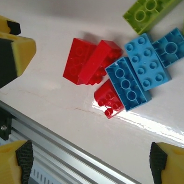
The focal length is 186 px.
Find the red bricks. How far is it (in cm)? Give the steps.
Pixel: (81, 60)
Edges: (69, 80), (86, 40)
Size in pixels = √((86 - 69)² + (80 - 40)²) = 43 px
Actual size ≈ 6.5 cm
Distance from the camera = focal length · actual size / size in pixels = 186 · 6.5 / 43 = 28.1 cm
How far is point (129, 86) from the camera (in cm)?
23.1
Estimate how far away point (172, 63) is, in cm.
20.0
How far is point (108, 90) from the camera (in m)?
0.255
